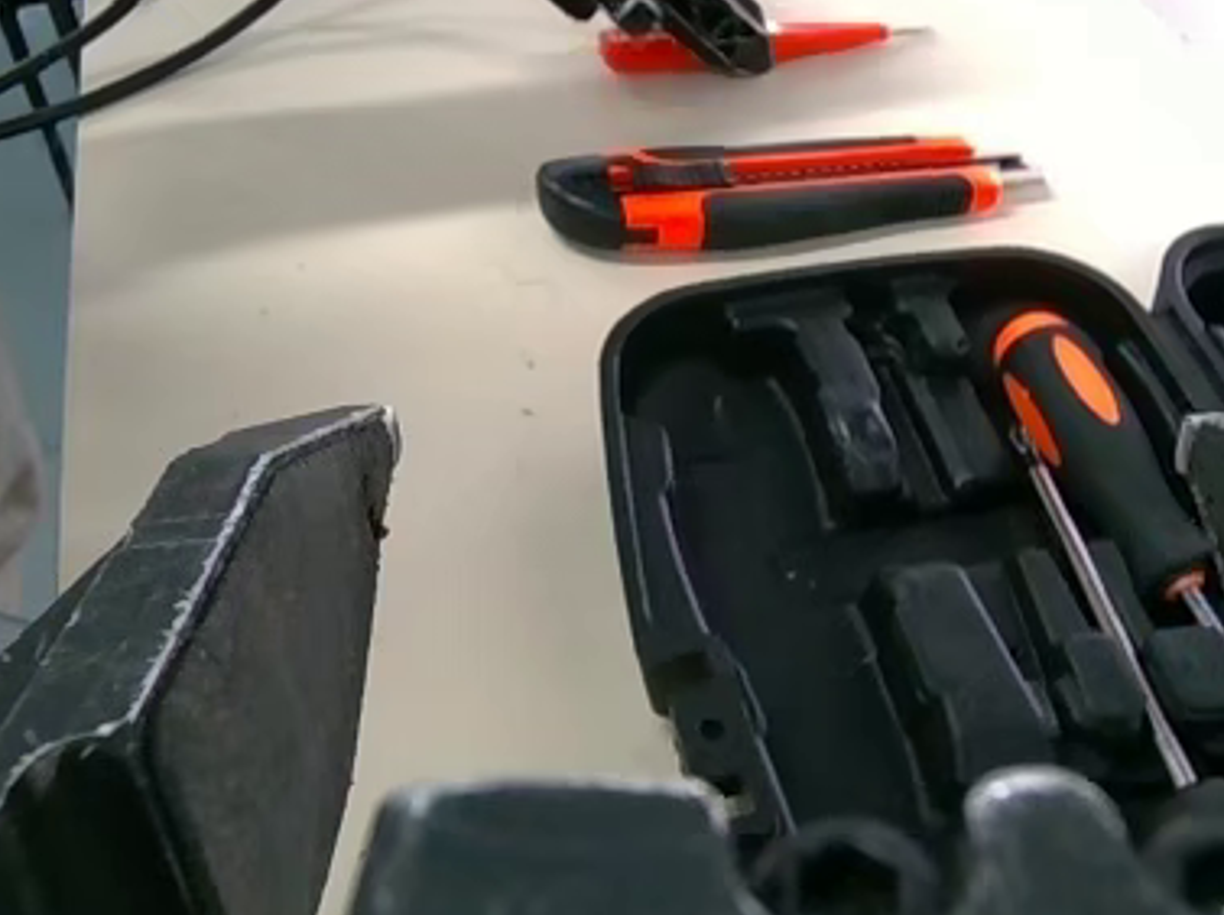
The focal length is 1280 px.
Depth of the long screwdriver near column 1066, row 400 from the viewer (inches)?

Roughly 11.8 inches.

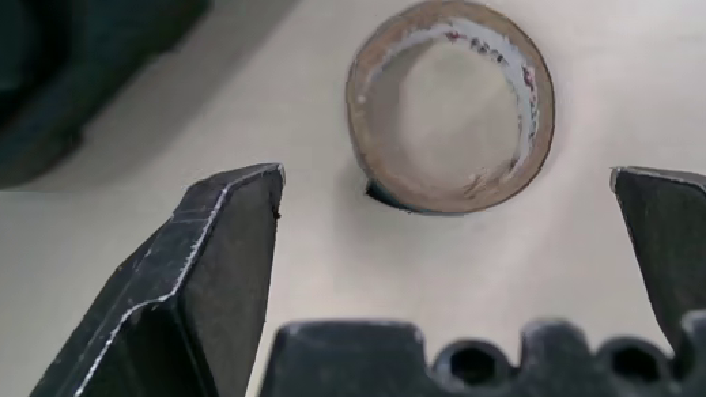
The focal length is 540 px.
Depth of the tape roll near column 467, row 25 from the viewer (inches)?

Roughly 5.1 inches.

